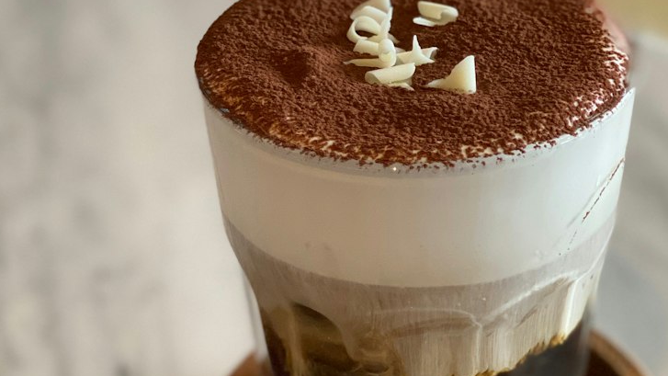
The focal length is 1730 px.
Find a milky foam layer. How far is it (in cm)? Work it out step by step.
Position in the image: (423, 208)
Opposite edges: (224, 211), (614, 204)
Size in pixels = sqrt((614 - 224)^2 + (211 - 204)^2) = 390 px
True size: about 7.6 cm
Distance = focal length * true size / size in pixels = 1730 * 7.6 / 390 = 33.7 cm
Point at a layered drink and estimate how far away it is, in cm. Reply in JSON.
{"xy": [421, 222], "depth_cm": 33.4}
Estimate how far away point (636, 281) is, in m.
0.48
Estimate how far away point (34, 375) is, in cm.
44.4
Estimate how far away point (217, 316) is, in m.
0.47
